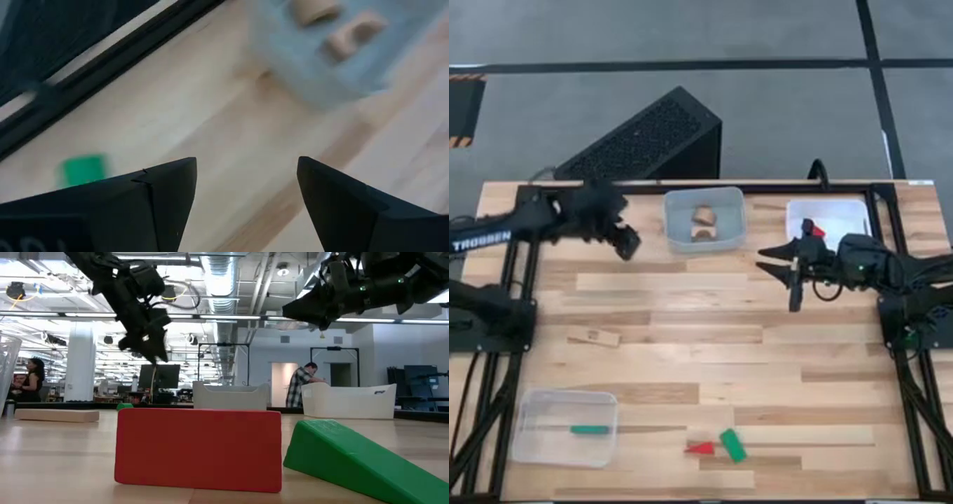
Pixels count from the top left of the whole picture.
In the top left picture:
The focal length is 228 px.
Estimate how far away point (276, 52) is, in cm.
24.8
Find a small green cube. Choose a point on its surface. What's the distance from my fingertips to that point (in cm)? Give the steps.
Where the fingertips would meet: pixel (247, 167), depth ≈ 11.0 cm
Small green cube: pixel (83, 170), depth ≈ 20.4 cm
Ahead = object depth - fingertip depth = 20.4 - 11.0 = 9.4 cm
Right of the fingertips ≈ -14.0 cm
Down from the fingertips ≈ 1.9 cm
Distance = sqrt(ahead^2 + right^2 + down^2) = sqrt(9.4^2 + (-14.0)^2 + 1.9^2) = 17.0 cm
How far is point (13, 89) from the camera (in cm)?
22.5
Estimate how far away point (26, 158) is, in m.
0.213
